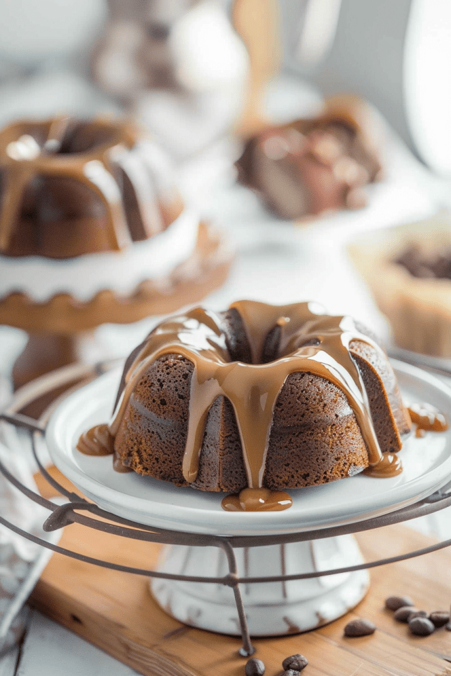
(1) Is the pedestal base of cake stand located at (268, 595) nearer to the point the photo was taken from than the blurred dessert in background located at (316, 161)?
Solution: Yep
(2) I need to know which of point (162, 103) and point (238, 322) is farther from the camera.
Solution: Point (162, 103)
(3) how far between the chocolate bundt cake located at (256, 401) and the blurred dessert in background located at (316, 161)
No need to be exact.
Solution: 51 cm
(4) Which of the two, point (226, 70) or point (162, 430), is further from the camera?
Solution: Point (226, 70)
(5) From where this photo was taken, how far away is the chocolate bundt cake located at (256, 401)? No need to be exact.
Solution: 46 cm
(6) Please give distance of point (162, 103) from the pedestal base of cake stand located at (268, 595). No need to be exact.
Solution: 54 cm
